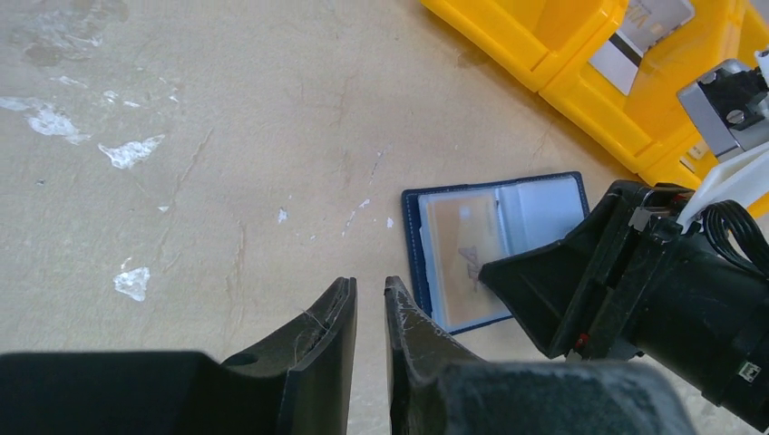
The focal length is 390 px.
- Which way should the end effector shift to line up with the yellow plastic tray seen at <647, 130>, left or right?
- Hmm, right.
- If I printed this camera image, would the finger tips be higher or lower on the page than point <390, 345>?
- In the camera image, the finger tips appear higher than point <390, 345>.
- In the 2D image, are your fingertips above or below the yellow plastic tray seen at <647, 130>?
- In the 2D image, the fingertips are below the yellow plastic tray seen at <647, 130>.
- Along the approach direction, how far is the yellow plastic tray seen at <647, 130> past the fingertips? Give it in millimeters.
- Approximately 198 mm.
